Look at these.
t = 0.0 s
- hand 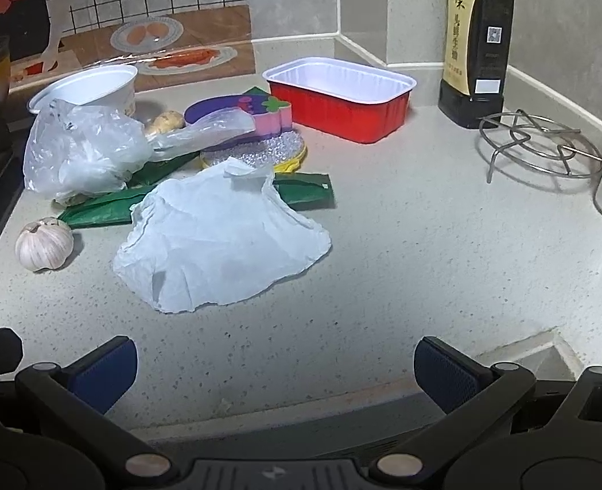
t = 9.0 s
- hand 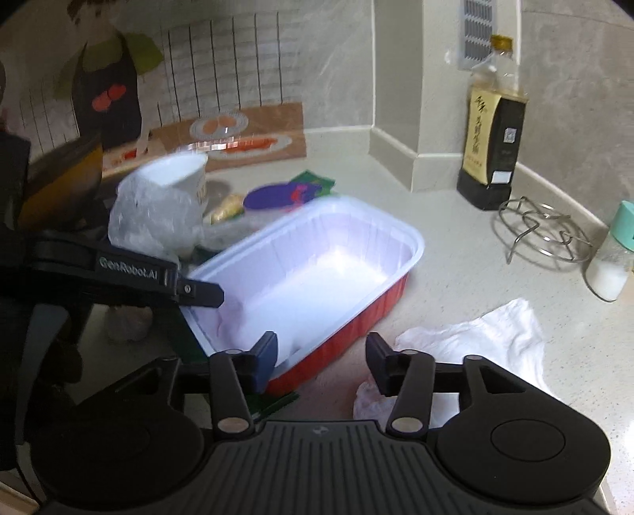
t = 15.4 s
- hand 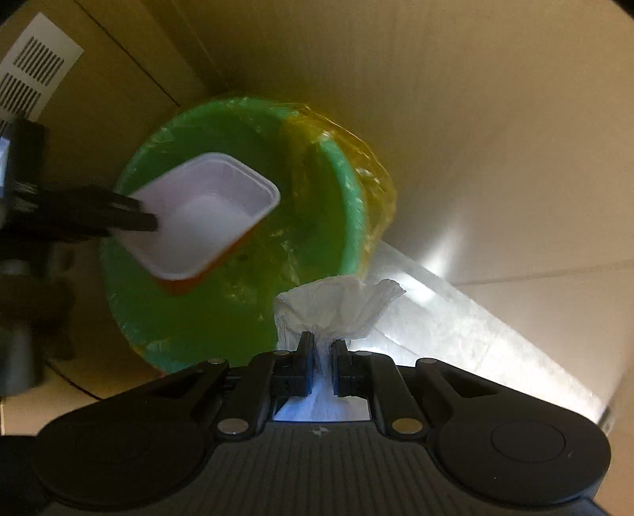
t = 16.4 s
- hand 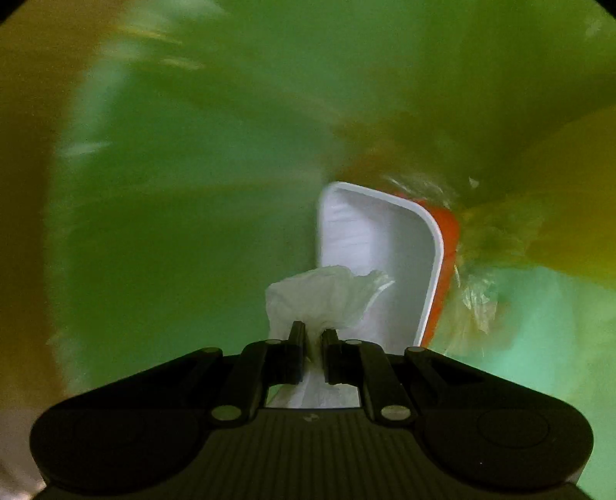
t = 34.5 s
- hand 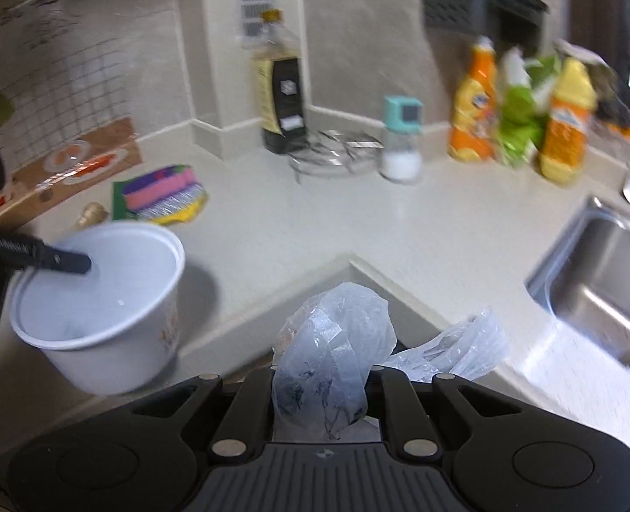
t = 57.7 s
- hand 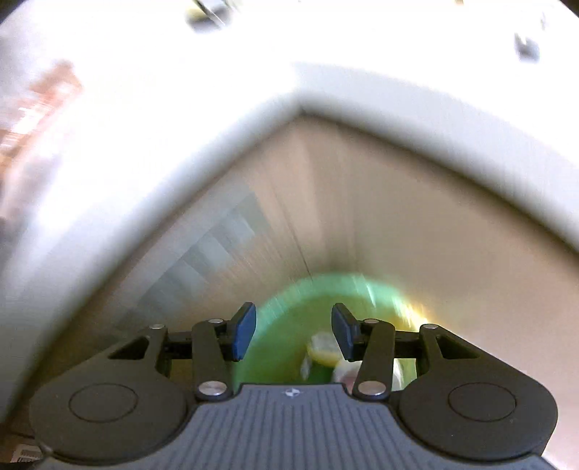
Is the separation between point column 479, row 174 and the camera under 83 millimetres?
No
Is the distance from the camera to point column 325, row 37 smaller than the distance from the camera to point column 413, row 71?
No
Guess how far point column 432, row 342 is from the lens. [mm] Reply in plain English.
Maybe 74 millimetres.
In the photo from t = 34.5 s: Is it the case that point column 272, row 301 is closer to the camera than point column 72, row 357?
No
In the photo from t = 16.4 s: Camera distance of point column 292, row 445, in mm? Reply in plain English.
Depth: 49 millimetres.
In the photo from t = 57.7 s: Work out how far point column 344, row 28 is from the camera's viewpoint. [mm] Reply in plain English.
Depth: 186 millimetres.
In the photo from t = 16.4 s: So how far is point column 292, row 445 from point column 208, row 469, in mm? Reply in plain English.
Best guess: 18 millimetres.
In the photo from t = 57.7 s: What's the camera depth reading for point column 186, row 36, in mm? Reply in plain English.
The depth is 349 millimetres.
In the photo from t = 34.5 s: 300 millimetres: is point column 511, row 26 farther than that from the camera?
Yes
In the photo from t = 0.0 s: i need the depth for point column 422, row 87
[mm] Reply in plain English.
It's about 523 millimetres away.
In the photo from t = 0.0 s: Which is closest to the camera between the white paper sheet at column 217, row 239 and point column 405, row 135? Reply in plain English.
I'd say the white paper sheet at column 217, row 239.
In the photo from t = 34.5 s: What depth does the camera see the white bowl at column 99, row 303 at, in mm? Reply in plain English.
Around 227 millimetres.
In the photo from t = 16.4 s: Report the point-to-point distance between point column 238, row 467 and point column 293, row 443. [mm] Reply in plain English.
About 13 millimetres, straight-line.
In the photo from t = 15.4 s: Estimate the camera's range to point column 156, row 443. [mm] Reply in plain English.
Somewhere near 47 millimetres.
